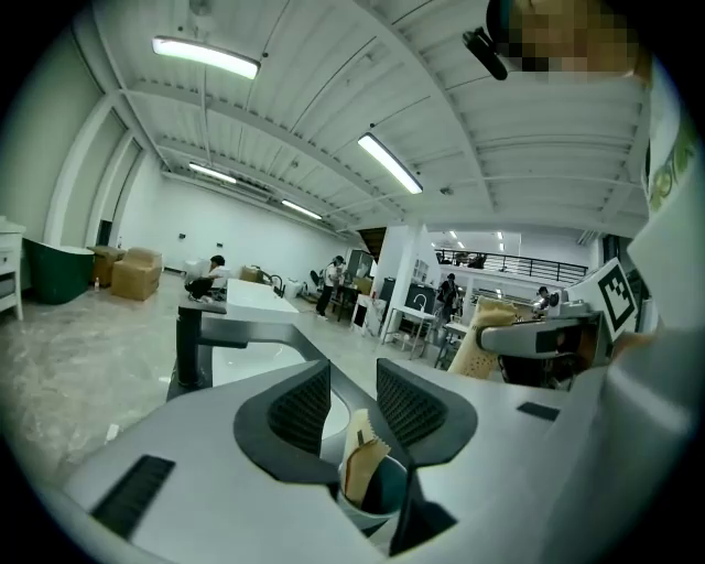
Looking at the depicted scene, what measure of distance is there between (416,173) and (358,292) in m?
3.095

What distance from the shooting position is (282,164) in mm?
3027

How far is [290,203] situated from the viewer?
4315 mm

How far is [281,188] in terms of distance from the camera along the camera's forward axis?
12.416 feet

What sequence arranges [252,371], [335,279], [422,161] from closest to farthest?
1. [252,371]
2. [422,161]
3. [335,279]

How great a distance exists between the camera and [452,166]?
79.32 inches

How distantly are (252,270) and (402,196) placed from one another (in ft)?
14.539

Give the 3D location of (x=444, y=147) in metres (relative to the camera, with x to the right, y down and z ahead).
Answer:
(1.236, -1.812, 1.713)

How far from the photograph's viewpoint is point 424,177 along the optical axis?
8.244 feet

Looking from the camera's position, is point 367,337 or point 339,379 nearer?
point 339,379

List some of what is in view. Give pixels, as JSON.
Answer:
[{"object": "cup", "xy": [360, 511]}]

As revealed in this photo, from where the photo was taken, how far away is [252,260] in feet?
14.652

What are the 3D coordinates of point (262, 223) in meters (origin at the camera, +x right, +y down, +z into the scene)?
(-2.653, -1.718, 4.419)

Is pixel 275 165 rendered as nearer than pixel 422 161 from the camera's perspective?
No

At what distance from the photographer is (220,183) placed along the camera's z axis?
3454 millimetres

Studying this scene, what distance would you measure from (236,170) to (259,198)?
1.181 metres

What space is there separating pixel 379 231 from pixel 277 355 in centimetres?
474.4

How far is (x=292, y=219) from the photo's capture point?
193.08 inches
